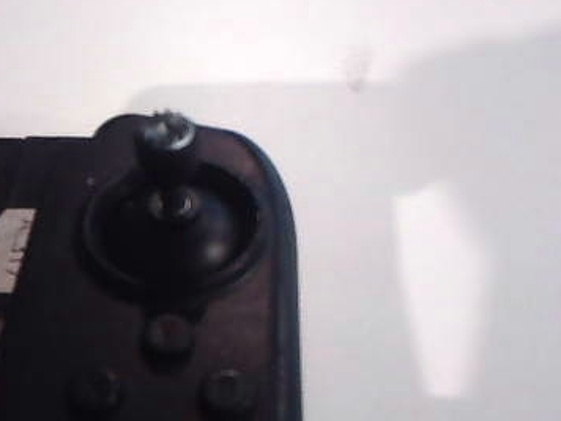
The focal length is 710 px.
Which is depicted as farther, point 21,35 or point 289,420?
point 21,35

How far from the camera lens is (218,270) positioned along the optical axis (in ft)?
0.321

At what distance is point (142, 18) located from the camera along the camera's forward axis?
0.660ft

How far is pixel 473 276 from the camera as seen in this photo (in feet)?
0.507

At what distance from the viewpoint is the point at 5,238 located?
0.118 meters

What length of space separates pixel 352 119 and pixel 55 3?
3.62 inches

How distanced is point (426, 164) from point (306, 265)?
40 millimetres

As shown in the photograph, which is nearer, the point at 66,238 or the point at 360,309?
the point at 66,238

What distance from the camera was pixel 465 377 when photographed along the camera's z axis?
141 millimetres

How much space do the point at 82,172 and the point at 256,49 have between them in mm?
91

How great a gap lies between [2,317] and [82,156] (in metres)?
0.030

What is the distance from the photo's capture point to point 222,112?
18.0 cm

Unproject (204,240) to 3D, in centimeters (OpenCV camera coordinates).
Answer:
(-1.1, 0.4, 10.0)

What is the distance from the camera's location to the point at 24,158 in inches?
5.23

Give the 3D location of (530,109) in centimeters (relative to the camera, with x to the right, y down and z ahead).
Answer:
(6.1, -2.4, 18.4)

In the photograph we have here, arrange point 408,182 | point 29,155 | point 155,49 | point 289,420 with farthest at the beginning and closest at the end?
point 155,49 → point 408,182 → point 29,155 → point 289,420

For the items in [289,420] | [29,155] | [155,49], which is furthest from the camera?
[155,49]

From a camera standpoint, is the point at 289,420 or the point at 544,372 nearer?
the point at 289,420

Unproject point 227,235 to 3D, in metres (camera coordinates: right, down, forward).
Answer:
(-0.007, 0.004, 0.101)

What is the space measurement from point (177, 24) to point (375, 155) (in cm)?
6.9

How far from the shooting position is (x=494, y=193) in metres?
0.168

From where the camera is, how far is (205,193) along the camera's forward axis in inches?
4.16

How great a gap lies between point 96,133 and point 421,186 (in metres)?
0.078
